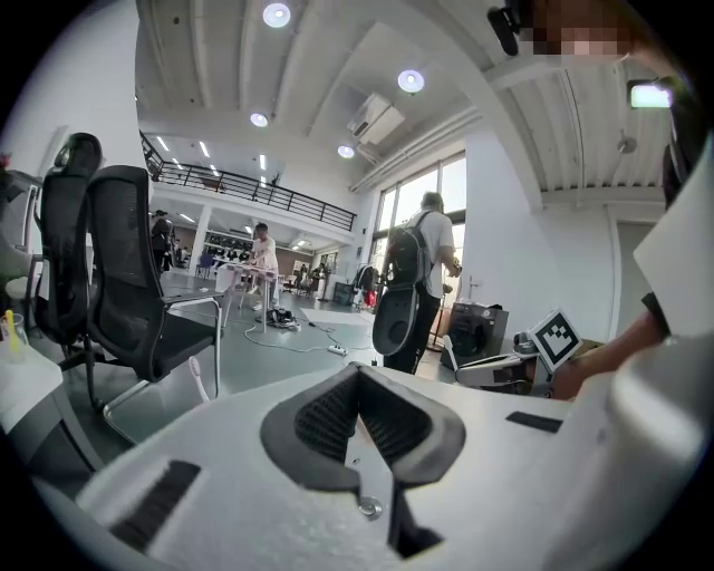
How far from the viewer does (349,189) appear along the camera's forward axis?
6.148m

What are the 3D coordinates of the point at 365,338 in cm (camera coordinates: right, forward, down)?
(13.0, 255.2, 86.1)

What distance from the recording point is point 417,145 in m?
3.535

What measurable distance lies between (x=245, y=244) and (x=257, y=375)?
5.293m

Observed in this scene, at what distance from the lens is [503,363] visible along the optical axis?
0.186 m

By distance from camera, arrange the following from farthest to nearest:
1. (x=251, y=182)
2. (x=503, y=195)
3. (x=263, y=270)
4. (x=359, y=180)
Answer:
(x=359, y=180), (x=251, y=182), (x=503, y=195), (x=263, y=270)

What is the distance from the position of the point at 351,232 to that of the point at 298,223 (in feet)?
6.669

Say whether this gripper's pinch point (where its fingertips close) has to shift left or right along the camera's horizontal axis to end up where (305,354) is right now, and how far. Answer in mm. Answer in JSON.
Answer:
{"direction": "left", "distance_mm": 544}

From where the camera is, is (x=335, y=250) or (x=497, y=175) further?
(x=335, y=250)

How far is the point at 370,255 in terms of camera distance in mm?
5720

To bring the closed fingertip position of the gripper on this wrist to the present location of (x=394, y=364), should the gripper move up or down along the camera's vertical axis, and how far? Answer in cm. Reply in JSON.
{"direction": "down", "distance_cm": 56.6}

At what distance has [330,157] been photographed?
215.89 inches

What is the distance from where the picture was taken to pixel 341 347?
6.601 feet

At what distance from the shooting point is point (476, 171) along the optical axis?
2501mm

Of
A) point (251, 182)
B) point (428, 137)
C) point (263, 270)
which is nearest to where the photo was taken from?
point (263, 270)

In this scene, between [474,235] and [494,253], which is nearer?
[494,253]

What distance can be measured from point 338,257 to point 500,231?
17.615 ft

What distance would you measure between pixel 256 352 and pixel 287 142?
6682mm

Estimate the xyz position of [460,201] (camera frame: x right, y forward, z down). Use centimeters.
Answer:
(225.0, 313.6, -179.6)

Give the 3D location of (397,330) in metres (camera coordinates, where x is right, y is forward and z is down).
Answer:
(0.259, 1.037, 0.302)

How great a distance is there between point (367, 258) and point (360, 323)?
283.3cm

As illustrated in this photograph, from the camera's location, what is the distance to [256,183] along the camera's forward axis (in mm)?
4852

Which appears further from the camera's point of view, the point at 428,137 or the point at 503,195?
the point at 428,137

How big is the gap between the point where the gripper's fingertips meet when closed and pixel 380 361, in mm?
1914

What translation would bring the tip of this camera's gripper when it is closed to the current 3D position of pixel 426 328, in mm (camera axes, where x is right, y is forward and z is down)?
(497, 1041, 275)

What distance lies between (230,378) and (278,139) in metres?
6.942

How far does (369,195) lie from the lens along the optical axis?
233.15 inches
